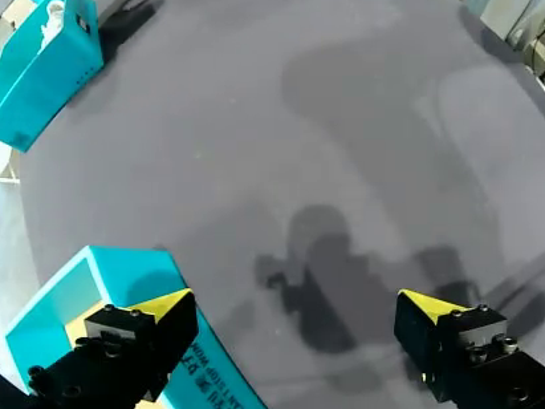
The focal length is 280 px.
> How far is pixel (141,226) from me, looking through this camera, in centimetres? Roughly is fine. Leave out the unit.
37
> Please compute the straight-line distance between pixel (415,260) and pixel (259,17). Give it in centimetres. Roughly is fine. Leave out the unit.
43
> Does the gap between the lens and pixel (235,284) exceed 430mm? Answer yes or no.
No.
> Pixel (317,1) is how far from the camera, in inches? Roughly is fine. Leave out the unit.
15
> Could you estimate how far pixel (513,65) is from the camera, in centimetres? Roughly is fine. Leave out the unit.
29
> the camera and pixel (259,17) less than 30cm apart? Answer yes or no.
No.
